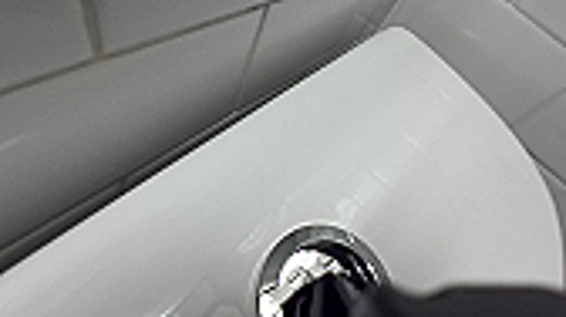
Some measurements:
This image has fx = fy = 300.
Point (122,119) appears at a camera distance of 5in.
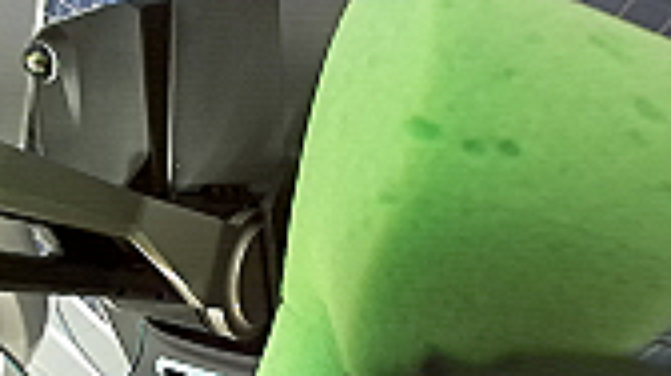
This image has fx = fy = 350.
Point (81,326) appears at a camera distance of 41in.
